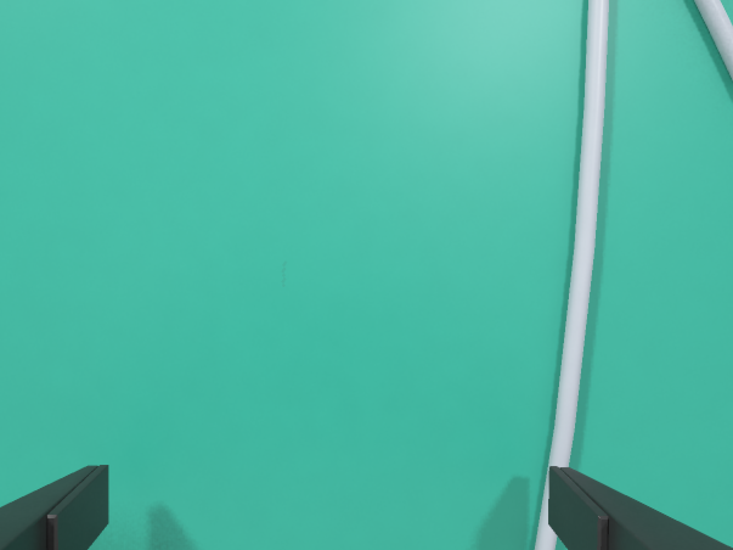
From the end effector fingertips to the spot at column 592, row 357 it is 3.0 inches.
Along its own axes, the gripper should go toward the spot at column 179, row 235 by 1.5 inches to the left and 2.4 inches up.
The in-plane displacement between the gripper axis and the spot at column 710, row 93 amounts to 3.9 inches to the right and 3.9 inches up.
The depth of the spot at column 710, row 93 is 6.5 inches.
